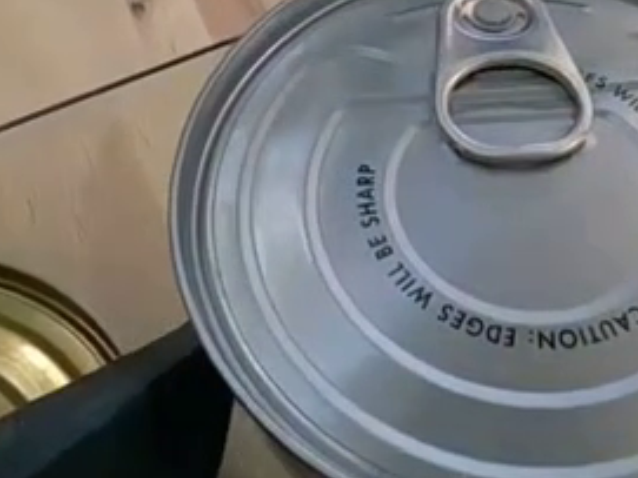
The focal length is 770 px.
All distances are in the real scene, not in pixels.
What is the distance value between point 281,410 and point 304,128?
0.035m

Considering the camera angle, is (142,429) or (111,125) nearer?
(142,429)

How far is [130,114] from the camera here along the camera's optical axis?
24.5 centimetres

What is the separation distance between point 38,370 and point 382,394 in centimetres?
10.0

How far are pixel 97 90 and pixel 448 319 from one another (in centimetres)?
19.2

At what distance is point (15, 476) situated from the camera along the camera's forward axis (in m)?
0.068

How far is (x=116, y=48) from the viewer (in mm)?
256

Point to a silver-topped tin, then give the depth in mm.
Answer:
(528,239), 88 mm

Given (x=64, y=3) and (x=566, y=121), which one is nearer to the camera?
(x=566, y=121)

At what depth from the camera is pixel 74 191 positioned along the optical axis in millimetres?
234

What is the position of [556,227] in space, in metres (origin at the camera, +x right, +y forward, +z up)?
(0.028, 0.088, 0.001)

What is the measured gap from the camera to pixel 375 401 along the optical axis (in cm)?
8.3

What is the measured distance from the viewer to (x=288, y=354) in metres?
0.086

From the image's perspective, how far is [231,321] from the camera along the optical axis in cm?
8.7

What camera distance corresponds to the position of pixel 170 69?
25.0cm

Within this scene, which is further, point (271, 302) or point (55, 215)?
point (55, 215)

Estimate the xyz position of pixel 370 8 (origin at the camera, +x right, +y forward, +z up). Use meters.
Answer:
(0.007, 0.104, 0.032)

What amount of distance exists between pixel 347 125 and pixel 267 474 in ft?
0.365
